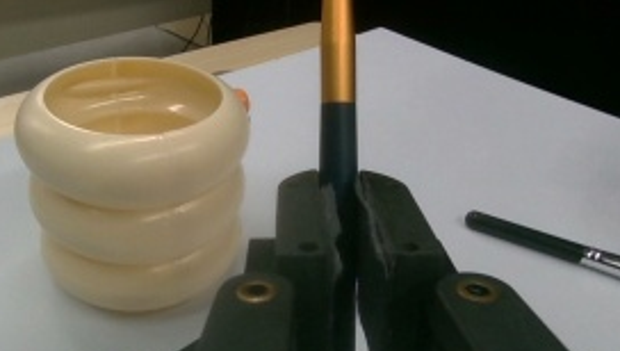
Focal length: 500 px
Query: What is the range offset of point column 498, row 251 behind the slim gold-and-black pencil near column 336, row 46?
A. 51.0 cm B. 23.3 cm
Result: B
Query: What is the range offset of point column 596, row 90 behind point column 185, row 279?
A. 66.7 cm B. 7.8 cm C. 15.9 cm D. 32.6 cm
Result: A
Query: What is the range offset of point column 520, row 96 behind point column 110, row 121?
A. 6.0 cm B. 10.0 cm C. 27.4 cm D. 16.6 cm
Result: C
